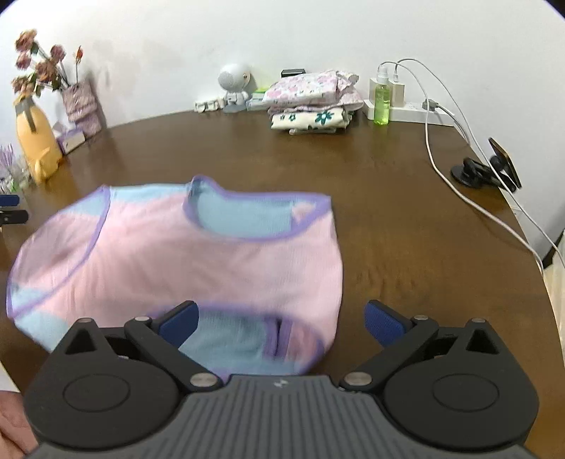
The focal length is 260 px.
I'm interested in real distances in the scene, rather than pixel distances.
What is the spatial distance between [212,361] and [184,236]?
0.151 metres

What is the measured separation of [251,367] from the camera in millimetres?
182

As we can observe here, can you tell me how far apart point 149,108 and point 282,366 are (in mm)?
917

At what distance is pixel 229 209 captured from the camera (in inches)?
12.36

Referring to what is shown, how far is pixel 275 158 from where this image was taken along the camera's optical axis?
0.407 metres

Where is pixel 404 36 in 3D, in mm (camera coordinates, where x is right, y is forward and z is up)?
(284, 429, 476)

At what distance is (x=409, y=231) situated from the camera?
269mm

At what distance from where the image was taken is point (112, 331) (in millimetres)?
73

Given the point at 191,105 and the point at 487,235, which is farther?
the point at 191,105

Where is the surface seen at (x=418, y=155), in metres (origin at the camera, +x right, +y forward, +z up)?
(0.226, 0.384, 0.142)

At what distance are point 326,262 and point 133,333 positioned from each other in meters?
0.188

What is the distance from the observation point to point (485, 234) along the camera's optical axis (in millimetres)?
252

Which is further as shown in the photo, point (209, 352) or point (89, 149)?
point (89, 149)

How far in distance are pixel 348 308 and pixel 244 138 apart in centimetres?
38.8

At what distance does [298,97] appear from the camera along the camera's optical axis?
1.361 feet

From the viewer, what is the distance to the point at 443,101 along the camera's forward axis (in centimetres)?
49.9

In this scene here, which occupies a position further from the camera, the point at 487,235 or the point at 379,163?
the point at 379,163
